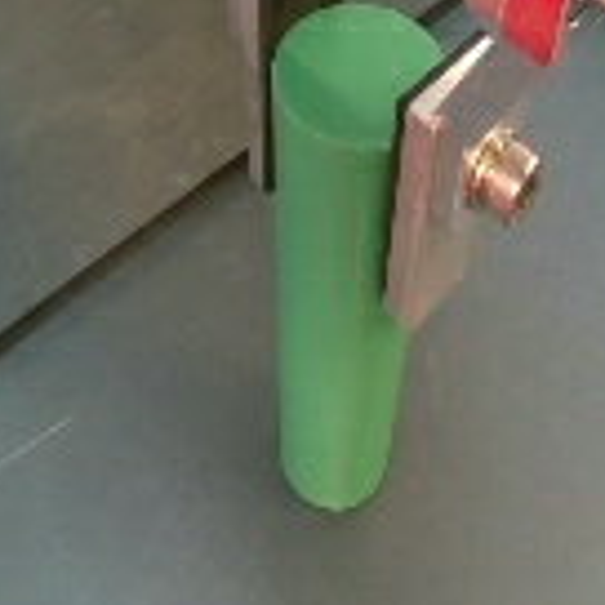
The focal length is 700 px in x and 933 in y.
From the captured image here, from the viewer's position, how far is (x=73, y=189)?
0.22 meters

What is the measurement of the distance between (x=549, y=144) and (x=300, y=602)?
0.17 m

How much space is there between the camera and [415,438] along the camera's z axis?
20.8cm

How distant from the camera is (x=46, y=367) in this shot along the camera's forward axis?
216mm

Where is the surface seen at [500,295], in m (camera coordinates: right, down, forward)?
(0.067, -0.002, 0.235)

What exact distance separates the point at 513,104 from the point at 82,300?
0.529ft

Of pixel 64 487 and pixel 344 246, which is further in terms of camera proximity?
pixel 64 487

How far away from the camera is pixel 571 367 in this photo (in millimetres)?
223

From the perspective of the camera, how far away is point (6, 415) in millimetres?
207

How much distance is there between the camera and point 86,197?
224 mm

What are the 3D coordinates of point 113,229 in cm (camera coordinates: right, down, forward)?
(-6.1, -1.8, 22.8)

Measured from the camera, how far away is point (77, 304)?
0.746ft

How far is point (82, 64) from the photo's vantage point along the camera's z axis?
0.22m

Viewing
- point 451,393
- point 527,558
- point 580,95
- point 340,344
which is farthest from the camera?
point 580,95

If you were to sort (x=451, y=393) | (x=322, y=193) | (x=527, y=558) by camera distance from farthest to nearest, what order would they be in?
(x=451, y=393)
(x=527, y=558)
(x=322, y=193)

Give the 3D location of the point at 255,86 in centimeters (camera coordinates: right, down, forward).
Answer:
(-0.9, -3.2, 13.9)

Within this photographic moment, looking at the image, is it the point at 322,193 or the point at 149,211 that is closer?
the point at 322,193

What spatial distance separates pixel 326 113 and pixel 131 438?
4.42 inches

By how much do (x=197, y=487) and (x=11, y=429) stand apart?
2.28 inches

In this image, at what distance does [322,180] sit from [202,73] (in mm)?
131

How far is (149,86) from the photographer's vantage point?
234 mm

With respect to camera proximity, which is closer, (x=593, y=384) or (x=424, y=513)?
(x=424, y=513)

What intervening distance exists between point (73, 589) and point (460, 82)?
140mm
